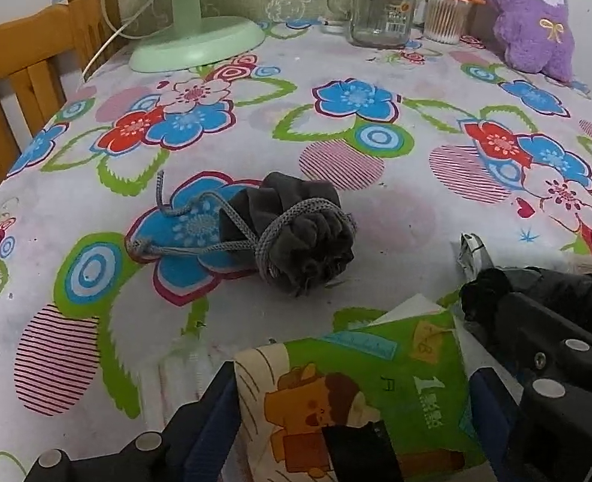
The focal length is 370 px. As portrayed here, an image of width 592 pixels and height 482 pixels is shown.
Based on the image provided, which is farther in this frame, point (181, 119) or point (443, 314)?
point (181, 119)

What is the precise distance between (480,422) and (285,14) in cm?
56.4

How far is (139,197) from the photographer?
0.215 metres

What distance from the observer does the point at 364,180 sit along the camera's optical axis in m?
0.216

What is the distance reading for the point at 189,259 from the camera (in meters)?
0.179

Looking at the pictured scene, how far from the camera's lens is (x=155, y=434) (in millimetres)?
75

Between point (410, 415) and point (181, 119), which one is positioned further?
point (181, 119)

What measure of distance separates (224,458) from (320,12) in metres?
0.563

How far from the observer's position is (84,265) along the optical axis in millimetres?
180

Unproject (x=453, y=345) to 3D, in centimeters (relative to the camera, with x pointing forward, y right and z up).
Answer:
(10.0, 4.7, -3.1)

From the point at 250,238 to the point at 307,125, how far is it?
0.456 ft

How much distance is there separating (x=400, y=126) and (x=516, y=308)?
19.0 cm

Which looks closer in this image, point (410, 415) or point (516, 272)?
point (410, 415)

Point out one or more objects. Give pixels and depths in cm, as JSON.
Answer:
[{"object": "grey drawstring pouch", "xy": [292, 237], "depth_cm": 14.0}, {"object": "cotton swab cup", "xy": [445, 15], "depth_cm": 40.6}, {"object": "purple plush", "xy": [532, 9], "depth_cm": 34.5}, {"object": "green tissue pack", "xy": [358, 412], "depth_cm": 9.4}, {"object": "floral tablecloth", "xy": [352, 165], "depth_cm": 22.6}]

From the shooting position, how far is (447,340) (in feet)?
0.333

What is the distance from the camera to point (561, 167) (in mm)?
234

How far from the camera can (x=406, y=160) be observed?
9.05 inches

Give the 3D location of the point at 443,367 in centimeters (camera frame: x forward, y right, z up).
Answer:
(9.7, 4.2, -3.7)
